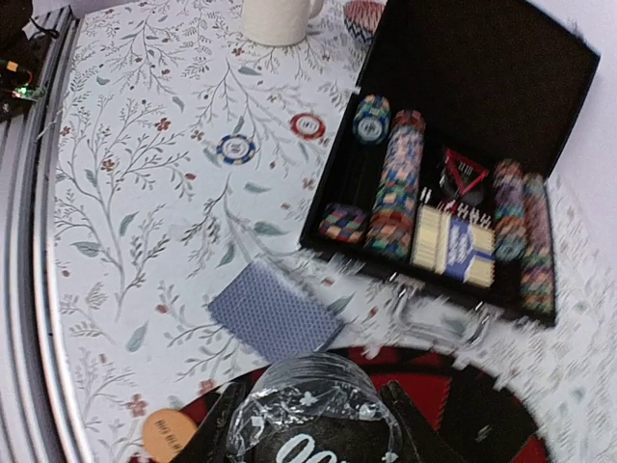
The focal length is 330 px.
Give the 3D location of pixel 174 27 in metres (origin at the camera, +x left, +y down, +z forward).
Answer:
(0.209, -0.313, 0.415)

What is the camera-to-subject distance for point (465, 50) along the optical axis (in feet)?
1.064

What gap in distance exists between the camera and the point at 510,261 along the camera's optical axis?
324mm

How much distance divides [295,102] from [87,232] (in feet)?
0.902

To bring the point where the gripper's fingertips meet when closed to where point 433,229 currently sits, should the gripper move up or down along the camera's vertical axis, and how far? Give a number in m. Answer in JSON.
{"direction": "up", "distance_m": 0.053}

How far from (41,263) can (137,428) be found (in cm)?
17.7

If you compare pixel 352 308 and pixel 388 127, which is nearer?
pixel 352 308

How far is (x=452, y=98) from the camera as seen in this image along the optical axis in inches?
13.96

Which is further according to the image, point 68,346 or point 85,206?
point 85,206

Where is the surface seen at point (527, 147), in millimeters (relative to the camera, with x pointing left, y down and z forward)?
(-291, -110, 364)

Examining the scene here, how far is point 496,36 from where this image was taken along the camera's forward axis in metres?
0.307

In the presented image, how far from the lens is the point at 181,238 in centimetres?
28.1

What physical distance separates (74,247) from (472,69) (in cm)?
47.6

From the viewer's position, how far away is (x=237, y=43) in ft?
1.361

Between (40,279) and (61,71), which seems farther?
(61,71)

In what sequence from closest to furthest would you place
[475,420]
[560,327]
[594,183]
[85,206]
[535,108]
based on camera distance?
[475,420] → [85,206] → [560,327] → [535,108] → [594,183]

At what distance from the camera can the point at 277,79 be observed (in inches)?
15.43

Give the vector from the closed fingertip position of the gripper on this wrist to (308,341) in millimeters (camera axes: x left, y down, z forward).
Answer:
(3, 31, 140)

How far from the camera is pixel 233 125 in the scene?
13.61 inches

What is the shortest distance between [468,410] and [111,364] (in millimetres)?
322

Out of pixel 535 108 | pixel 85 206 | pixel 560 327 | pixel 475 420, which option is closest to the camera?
pixel 475 420

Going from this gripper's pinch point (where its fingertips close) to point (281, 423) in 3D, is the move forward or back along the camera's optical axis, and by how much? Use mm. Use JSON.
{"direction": "back", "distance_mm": 32}

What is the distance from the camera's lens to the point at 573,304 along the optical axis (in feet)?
1.093

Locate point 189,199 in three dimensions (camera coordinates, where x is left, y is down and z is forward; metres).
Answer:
(0.115, -0.029, 0.299)

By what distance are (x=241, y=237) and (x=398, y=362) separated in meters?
0.179

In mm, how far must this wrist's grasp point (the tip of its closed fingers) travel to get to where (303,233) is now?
181

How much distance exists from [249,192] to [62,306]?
210 millimetres
